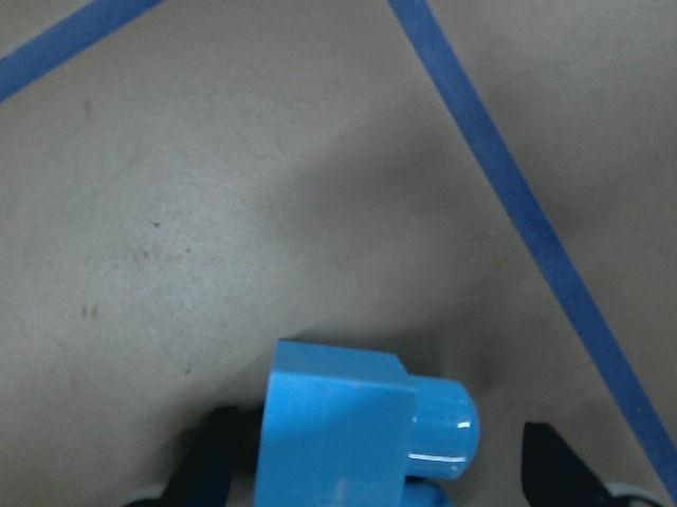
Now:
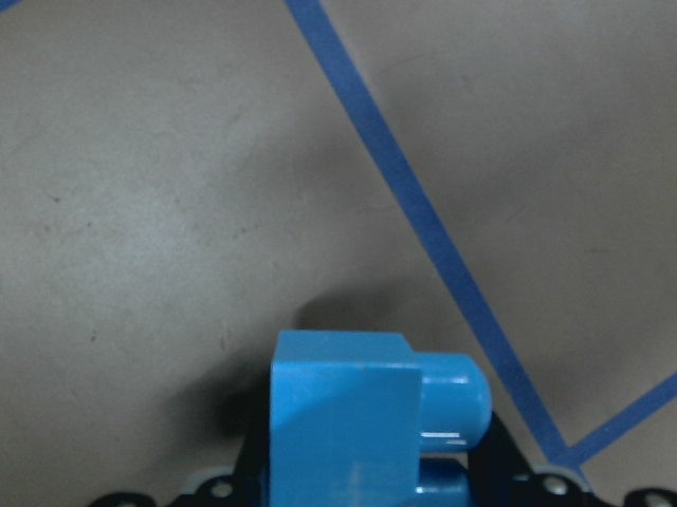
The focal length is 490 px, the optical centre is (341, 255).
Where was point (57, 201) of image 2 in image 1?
[157, 226]
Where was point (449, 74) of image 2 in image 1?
[574, 87]
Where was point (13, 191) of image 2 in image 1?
[114, 216]
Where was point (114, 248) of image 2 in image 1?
[213, 276]
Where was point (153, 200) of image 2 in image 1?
[254, 225]
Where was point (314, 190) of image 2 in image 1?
[424, 215]
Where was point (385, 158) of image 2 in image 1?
[502, 180]
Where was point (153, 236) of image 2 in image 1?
[253, 263]
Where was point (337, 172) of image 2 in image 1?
[449, 195]
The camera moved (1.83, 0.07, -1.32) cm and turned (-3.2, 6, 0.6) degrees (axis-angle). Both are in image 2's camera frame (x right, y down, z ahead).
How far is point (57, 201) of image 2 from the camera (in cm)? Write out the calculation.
Same point in image 1: (157, 226)
Lens distortion: small
Corrected for the turn = (157, 226) rotated by (3.2, -6, -0.6) degrees = (94, 199)
Shift in x = 94 - 57 = 37 px
Pixels from centre = 94 - 341 = -247 px
Depth = (focal length * move right - pixels from centre * move ahead) / shift = (490 * 1.83 - (-247) * (-1.32)) / 37 = (896.7 - 326.04) / 37 = 570.66 / 37 = 15.4 cm
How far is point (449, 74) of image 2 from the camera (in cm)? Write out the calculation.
Same point in image 1: (574, 87)
Lens distortion: small
Corrected for the turn = (574, 87) rotated by (3.2, -6, -0.6) degrees = (516, 62)
Shift in x = 516 - 449 = 67 px
Pixels from centre = 516 - 341 = 175 px
Depth = (focal length * move right - pixels from centre * move ahead) / shift = (490 * 1.83 - 175 * (-1.32)) / 67 = (896.7 - (-231)) / 67 = 1127.7 / 67 = 16.8 cm
